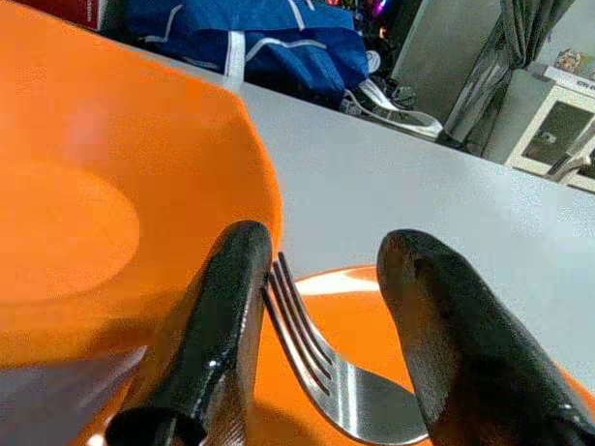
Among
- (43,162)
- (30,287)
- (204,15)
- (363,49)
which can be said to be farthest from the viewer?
(363,49)

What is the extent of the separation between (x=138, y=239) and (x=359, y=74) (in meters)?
0.543

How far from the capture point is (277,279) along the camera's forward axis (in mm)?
97

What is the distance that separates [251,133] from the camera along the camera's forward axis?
0.680 feet

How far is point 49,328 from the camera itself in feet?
0.301

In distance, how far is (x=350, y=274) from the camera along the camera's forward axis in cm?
18.4

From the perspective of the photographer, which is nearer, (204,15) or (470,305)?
(470,305)

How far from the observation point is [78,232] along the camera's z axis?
0.556 feet

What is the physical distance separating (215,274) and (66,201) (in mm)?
143

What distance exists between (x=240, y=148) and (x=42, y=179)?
3.79 inches

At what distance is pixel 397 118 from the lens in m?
0.658

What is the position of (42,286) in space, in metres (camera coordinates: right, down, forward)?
(-0.094, 0.023, 0.143)

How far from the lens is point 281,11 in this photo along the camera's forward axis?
0.537 metres

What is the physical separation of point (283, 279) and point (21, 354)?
6.1 cm

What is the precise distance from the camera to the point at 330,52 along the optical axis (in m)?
0.605

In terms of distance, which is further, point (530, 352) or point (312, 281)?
point (312, 281)

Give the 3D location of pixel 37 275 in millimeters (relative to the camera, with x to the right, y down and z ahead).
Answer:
(-98, 20, 146)

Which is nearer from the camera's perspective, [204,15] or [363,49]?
[204,15]

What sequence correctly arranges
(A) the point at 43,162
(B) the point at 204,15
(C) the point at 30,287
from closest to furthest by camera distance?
(C) the point at 30,287 < (A) the point at 43,162 < (B) the point at 204,15

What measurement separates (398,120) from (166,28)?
384 mm

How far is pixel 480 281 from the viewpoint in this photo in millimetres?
71

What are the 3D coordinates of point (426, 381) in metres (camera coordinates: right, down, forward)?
(0.024, 0.029, 0.072)

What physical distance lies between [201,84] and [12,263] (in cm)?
12.1
